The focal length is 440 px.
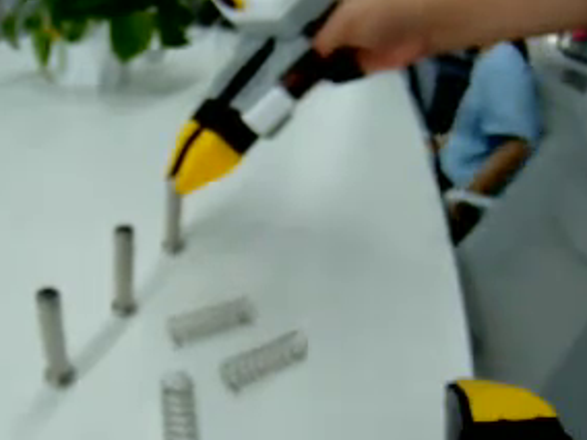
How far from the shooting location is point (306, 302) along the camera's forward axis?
0.979 feet

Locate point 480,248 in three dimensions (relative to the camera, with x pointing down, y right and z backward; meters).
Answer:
(0.028, 0.175, -0.382)

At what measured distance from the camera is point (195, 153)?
0.911ft

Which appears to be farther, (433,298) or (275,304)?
(433,298)

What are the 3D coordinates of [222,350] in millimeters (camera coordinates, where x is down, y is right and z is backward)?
(75, -38, -242)

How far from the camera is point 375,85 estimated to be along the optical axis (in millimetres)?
1169

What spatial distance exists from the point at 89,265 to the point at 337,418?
0.624 ft

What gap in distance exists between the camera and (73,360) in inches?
8.07

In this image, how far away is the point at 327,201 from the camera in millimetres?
447

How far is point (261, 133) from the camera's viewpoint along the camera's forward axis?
0.278 metres

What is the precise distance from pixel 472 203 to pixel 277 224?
0.774 meters

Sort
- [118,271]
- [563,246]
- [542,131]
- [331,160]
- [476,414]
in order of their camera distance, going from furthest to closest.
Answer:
[542,131], [331,160], [563,246], [118,271], [476,414]

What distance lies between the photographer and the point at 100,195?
36.2 cm

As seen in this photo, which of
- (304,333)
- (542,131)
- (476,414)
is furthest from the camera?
(542,131)

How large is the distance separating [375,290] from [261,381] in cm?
13.0

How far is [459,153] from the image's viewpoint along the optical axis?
119.6 cm

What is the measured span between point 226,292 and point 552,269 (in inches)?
9.72

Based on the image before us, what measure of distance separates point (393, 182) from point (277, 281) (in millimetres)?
270

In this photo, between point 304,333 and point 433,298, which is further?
point 433,298

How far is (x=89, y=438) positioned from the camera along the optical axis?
16.8 centimetres

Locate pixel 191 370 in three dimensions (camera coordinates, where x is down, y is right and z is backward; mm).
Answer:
(82, -52, -224)

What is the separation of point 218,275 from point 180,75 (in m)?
0.667

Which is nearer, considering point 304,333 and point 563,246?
point 304,333
